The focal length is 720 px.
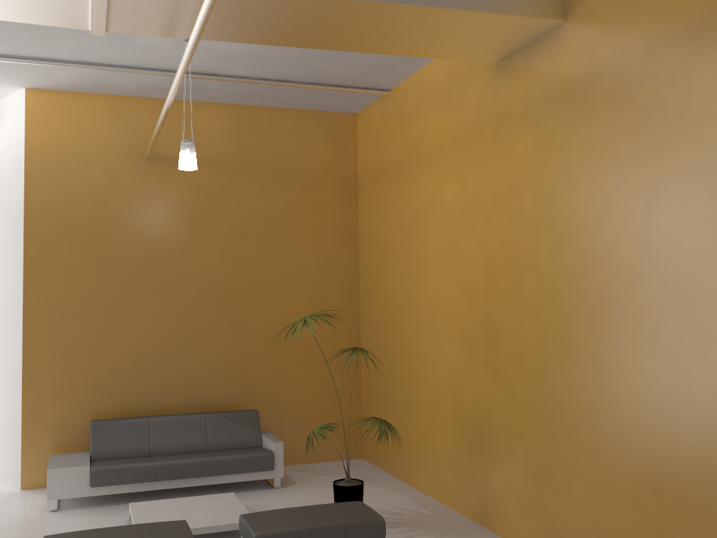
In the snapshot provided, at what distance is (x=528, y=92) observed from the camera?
5.83m

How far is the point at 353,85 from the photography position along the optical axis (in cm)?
824

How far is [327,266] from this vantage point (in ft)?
30.3

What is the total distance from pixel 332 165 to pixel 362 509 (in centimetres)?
491

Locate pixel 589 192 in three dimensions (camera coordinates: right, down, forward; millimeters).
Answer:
(1636, -542, 5145)

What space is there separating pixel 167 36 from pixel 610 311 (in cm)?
374

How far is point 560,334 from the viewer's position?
5.45 m

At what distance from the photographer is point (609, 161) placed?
4.95m

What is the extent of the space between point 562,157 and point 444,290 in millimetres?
2170

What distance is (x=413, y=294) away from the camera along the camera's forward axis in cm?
787

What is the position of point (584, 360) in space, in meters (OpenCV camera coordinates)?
(1.61, 0.65, 5.20)

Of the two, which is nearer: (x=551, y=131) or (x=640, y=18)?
(x=640, y=18)

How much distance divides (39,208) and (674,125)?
663 cm

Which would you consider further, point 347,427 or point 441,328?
point 347,427

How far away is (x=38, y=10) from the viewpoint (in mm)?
4750

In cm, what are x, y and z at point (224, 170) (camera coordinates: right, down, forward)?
(-166, -121, 882)

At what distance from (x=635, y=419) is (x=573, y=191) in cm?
166

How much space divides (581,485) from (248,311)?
4785 mm

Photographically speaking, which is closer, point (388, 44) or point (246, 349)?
point (388, 44)

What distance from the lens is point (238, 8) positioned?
484cm

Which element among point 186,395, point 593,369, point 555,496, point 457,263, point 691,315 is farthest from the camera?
point 186,395

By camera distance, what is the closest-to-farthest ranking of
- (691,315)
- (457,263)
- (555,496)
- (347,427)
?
(691,315)
(555,496)
(457,263)
(347,427)

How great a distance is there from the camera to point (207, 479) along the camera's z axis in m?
7.57
